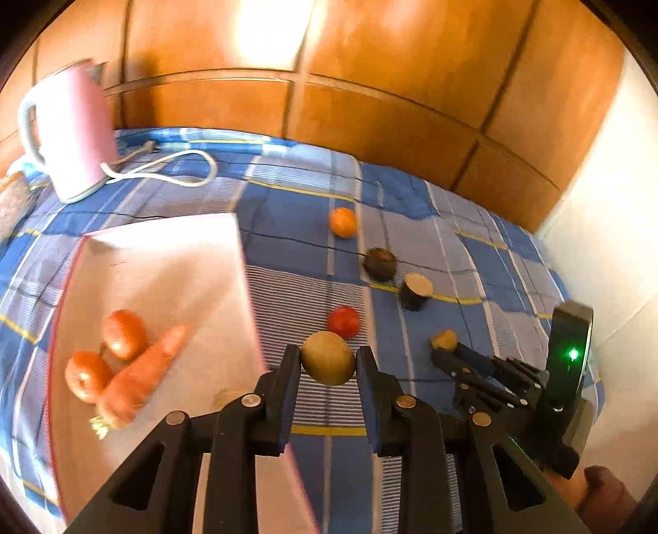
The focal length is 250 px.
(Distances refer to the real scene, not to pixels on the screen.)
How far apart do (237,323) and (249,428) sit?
5.94 inches

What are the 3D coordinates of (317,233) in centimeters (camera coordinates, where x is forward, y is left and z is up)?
(31.2, 1.2, 6.6)

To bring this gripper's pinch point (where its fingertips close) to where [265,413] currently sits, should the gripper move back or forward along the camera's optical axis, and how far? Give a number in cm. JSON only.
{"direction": "back", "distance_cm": 5.5}

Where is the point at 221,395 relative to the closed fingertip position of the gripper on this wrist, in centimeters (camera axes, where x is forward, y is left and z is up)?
(3.0, 7.7, -4.4)

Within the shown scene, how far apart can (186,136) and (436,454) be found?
22.29 inches

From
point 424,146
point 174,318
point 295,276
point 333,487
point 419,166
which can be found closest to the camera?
point 333,487

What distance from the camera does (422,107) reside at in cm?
37.3

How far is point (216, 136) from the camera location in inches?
15.61

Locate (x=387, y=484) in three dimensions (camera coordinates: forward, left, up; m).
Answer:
(0.149, -0.048, -0.156)

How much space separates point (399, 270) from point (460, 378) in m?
0.161

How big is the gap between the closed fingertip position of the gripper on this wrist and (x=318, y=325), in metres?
0.102

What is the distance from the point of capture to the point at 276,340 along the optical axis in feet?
0.693

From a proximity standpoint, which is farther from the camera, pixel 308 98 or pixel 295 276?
pixel 308 98

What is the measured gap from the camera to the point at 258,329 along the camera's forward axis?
0.213 meters

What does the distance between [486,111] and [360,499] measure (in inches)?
25.36

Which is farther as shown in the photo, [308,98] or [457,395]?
[308,98]

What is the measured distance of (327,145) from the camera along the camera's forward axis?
44.9 cm

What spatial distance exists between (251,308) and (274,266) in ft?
0.276

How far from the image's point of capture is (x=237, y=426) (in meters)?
0.064

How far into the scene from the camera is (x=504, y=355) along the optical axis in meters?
0.255

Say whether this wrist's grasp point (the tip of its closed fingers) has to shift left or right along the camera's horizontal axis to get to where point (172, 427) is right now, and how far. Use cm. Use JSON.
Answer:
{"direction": "left", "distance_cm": 4.8}

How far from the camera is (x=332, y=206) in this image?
1.161 ft

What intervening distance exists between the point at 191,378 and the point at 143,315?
7.8cm

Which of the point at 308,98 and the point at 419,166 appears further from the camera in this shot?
the point at 419,166

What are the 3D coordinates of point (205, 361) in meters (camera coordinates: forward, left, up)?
(0.180, 0.097, -0.060)

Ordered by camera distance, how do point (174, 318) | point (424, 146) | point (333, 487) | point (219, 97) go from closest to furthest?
point (333, 487) < point (174, 318) < point (219, 97) < point (424, 146)

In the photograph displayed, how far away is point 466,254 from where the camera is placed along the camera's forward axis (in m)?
0.339
